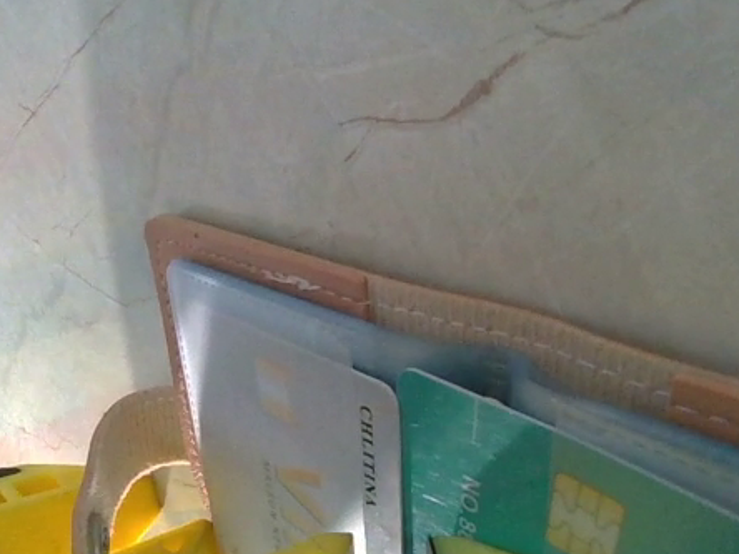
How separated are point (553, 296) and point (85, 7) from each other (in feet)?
0.352

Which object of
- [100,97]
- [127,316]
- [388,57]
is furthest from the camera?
[127,316]

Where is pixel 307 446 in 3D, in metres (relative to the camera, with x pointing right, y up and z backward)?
(-0.010, -0.028, -0.106)

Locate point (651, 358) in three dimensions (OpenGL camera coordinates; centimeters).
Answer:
(3.1, -0.9, -7.2)

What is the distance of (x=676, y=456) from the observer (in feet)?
0.216

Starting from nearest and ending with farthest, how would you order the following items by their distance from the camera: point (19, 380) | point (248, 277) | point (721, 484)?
point (721, 484) → point (248, 277) → point (19, 380)

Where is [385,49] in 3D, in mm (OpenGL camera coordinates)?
(2, 29, -85)

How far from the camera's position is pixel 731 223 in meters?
0.063

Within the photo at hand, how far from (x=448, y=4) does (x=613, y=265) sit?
0.116 feet

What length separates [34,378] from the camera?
226 mm

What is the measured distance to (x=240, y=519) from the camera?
0.132 meters

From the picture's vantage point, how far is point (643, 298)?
0.233 ft

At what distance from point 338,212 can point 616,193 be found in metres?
0.043

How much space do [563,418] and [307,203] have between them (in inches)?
2.03

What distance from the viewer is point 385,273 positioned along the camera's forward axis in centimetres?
9.7

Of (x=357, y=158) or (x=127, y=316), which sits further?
(x=127, y=316)

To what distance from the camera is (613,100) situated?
68 mm

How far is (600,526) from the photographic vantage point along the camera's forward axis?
7.1cm

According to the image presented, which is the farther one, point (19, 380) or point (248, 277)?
point (19, 380)

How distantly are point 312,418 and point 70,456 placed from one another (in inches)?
6.35

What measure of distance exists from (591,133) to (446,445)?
42 millimetres

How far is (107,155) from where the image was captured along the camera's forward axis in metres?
0.142

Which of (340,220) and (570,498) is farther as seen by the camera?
(340,220)
